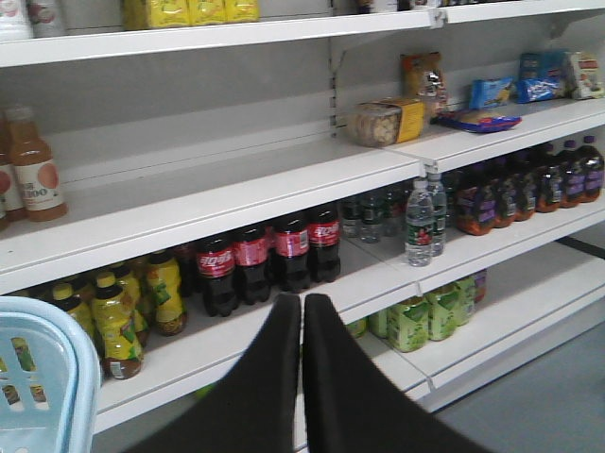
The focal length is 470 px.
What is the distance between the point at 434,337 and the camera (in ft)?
4.196

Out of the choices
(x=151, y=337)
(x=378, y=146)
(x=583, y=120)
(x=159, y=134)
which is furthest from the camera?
(x=583, y=120)

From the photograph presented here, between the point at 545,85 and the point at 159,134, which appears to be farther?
the point at 545,85

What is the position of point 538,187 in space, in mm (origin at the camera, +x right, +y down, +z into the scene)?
(703, -78, 1385)

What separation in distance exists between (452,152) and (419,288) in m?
0.329

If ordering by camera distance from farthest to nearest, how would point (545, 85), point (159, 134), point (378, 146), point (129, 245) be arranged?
point (545, 85), point (378, 146), point (159, 134), point (129, 245)

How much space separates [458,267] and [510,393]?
1.455 ft

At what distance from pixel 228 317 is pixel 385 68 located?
80.7 cm

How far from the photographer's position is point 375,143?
1134 mm

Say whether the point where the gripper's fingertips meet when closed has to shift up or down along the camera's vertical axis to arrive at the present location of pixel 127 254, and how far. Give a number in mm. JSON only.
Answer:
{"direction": "down", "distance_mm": 34}

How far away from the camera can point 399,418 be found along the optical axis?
66 mm

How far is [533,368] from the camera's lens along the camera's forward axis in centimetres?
140.4

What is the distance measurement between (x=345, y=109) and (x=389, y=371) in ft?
2.297

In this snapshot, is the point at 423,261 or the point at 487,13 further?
the point at 423,261

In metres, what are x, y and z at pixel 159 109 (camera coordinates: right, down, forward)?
(-0.310, -0.228, 1.030)

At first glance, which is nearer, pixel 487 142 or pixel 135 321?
pixel 135 321

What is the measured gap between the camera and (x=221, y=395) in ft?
0.238

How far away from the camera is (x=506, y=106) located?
1461mm

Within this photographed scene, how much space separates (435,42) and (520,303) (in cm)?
82.5

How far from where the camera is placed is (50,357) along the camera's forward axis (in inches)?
10.45

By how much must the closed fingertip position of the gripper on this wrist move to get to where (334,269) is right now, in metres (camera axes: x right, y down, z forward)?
(0.081, 0.104, 0.991)

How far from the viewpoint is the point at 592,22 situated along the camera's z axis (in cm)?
162.4

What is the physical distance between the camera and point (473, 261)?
46.81 inches

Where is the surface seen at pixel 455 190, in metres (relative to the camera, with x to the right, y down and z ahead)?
(0.441, -0.066, 1.332)

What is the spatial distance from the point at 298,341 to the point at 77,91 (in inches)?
39.18

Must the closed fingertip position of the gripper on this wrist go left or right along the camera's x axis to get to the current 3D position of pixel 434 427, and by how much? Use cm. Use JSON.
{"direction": "right", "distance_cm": 1.8}

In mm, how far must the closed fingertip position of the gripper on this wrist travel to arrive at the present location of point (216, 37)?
663
